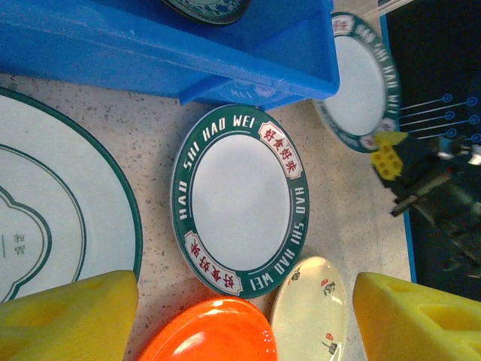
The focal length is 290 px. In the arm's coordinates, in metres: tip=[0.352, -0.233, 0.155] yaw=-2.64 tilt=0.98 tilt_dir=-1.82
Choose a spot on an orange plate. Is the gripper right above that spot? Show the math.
Orange plate: at (207, 331)
Going straight down, the gripper lands at: (96, 258)
Error right in the picture ≈ 0.092 m
Error up in the picture ≈ -0.063 m
Picture right, in the arm's axes = (cos(yaw), sin(yaw)) = (cos(-2.64), sin(-2.64)) = (-0.877, -0.481)
Picture up, in the arm's axes = (-sin(yaw), cos(yaw)) = (0.481, -0.877)
Move = error right * picture right + error up * picture up = 0.092 * (-0.877, -0.481) + (-0.063) * (0.481, -0.877) = (-0.111, 0.011) m
Target = tip + move = (0.352, -0.233) + (-0.111, 0.011) = (0.241, -0.222) m
Distance to move = sqrt((-0.111)^2 + 0.011^2) = 0.112 m
Lined up (within 0.02 m)? 0.112 >= 0.02, so no
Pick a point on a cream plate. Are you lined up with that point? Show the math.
Cream plate: at (308, 316)
Going straight down, the gripper lands at: (96, 258)
Error right in the picture ≈ 0.249 m
Error up in the picture ≈ -0.081 m
Picture right, in the arm's axes = (cos(yaw), sin(yaw)) = (cos(-2.64), sin(-2.64)) = (-0.877, -0.481)
Picture up, in the arm's axes = (-sin(yaw), cos(yaw)) = (0.481, -0.877)
Move = error right * picture right + error up * picture up = 0.249 * (-0.877, -0.481) + (-0.081) * (0.481, -0.877) = (-0.257, -0.049) m
Target = tip + move = (0.352, -0.233) + (-0.257, -0.049) = (0.095, -0.282) m
Distance to move = sqrt((-0.257)^2 + (-0.049)^2) = 0.262 m
Lined up (within 0.02 m)? 0.262 >= 0.02, so no
